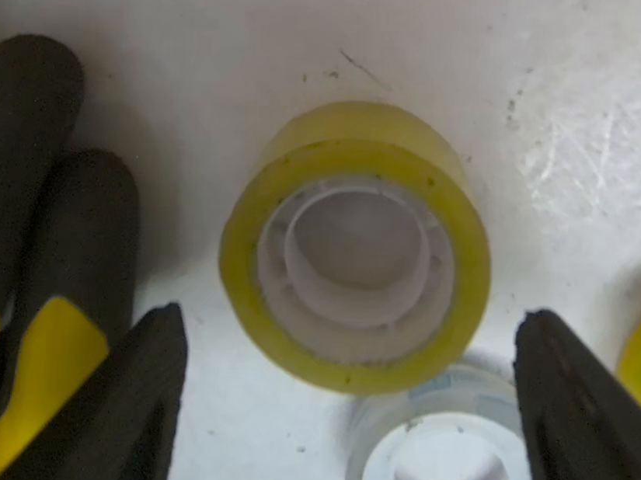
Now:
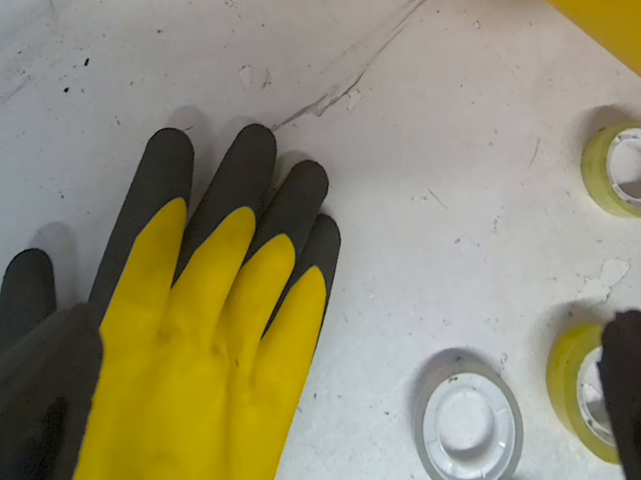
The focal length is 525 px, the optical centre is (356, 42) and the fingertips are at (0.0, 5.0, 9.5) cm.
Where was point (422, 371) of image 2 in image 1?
[356, 394]
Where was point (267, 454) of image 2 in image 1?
out of view
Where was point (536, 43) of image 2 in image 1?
out of view
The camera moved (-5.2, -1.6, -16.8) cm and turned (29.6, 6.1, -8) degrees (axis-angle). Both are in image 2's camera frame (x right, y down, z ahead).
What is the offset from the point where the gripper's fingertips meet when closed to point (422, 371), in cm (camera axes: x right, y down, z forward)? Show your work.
Same point in image 1: (356, 394)
Lens distortion: small
Without the rotation = (356, 394) rotated by (-29.6, -6.1, 8) degrees = (150, 1093)
Disparity in y = 1093 - 371 = 722 px
Pixels from centre = 1093 - 42 = 1051 px
Depth = (focal length * move down - pixels from centre * move ahead) / disparity = (525 * (-1.6) - 1051 * (-16.8)) / 722 = (-840 - (-17656.8)) / 722 = 16816.8 / 722 = 23.3 cm
Right of the camera ~ 2.9 cm
Down from the camera ~ 13.7 cm
From the fingertips = (right, down, depth) - fingertips = (2.9, 13.7, 23.3) - (0.0, 5.0, 9.5) = (2.9, 8.7, 13.8) cm
Between the fingers? no
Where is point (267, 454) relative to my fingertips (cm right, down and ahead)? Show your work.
Same point in image 1: out of view, so can't triangulate
Estimated depth ~ 20.9 cm
Right of the camera ~ -3.5 cm
Down from the camera ~ 15.4 cm
From the fingertips = (right, down, depth) - fingertips = (-3.5, 15.4, 20.9) - (0.0, 5.0, 9.5) = (-3.5, 10.4, 11.4) cm
Between the fingers? no
